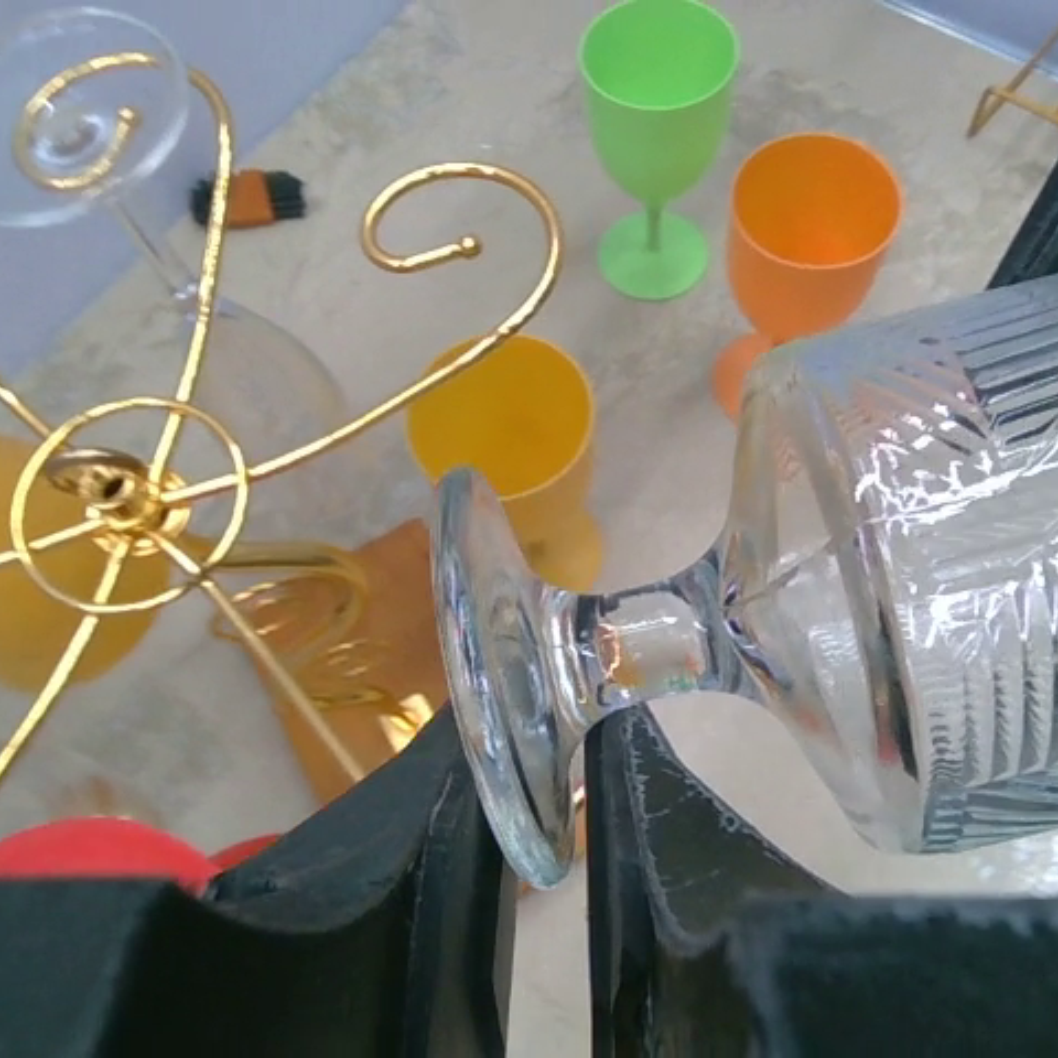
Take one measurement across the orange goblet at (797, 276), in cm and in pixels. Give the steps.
Real size ≈ 6.9 cm
Edge pixels: (728, 269), (868, 284)
Apparent size = sqrt((868 - 728)^2 + (284 - 269)^2) = 141 px
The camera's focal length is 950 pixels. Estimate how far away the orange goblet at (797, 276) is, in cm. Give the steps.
Depth = focal length * real size / apparent size = 950 * 6.9 / 141 = 46.5 cm
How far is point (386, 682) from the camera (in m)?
0.513
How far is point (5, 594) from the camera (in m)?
0.282
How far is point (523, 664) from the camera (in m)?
0.106
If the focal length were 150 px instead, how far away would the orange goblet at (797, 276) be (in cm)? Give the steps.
Depth = focal length * real size / apparent size = 150 * 6.9 / 141 = 7.3 cm
